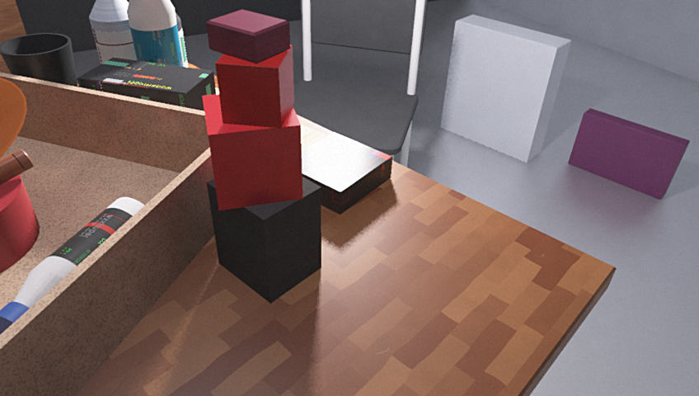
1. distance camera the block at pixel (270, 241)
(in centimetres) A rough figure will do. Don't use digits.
thirty-seven centimetres
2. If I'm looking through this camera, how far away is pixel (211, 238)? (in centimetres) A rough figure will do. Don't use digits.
forty-six centimetres
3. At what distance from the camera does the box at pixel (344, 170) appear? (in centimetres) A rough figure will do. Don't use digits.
fifty-one centimetres
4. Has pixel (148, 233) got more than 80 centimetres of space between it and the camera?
no
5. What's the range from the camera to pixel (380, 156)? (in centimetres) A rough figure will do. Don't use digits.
fifty-three centimetres
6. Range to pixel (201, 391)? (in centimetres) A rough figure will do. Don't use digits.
thirty-four centimetres
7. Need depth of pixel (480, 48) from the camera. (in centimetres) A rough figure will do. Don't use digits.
two hundred twenty-eight centimetres
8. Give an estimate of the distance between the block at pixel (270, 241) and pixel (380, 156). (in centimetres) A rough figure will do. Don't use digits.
twenty centimetres
